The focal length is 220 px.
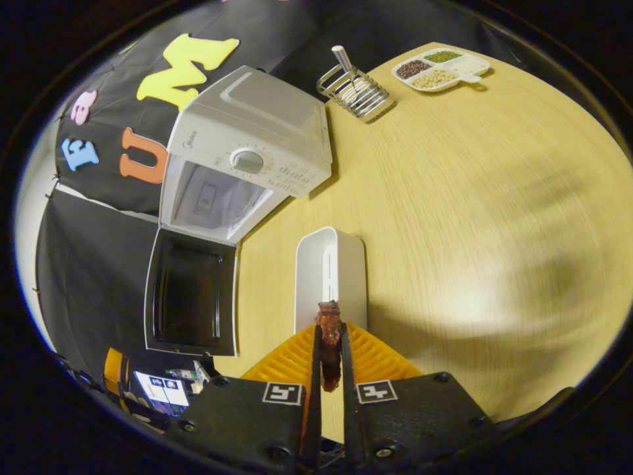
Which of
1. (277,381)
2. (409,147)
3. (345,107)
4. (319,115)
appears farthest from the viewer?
(319,115)

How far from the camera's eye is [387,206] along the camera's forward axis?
0.222 metres

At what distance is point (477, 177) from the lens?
0.144 metres

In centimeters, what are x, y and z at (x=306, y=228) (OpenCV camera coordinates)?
(-1.5, -1.6, 33.6)

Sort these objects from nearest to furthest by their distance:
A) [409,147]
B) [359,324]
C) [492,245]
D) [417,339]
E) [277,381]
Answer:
[277,381]
[492,245]
[417,339]
[359,324]
[409,147]

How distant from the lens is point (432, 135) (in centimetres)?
19.2

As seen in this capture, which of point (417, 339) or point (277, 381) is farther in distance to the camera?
point (417, 339)

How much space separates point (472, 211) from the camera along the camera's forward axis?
14.4 cm

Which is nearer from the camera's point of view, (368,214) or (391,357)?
(391,357)

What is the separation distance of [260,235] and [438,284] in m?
0.410

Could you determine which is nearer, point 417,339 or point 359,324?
point 417,339

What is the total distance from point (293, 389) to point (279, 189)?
0.298 metres

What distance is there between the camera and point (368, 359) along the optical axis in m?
0.090

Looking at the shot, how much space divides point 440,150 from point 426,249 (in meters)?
0.123

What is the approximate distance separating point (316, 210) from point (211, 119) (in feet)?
0.715

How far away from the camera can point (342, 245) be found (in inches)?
7.88

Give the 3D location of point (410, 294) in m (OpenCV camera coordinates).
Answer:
(0.084, 0.058, 0.171)

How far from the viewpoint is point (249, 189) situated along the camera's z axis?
449 millimetres

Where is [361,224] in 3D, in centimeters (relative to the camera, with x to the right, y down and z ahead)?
(5.3, -1.7, 24.5)

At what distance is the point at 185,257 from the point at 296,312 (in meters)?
0.407

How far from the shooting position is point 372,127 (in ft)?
0.918

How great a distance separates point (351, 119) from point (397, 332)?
0.384 meters

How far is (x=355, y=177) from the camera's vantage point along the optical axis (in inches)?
10.98
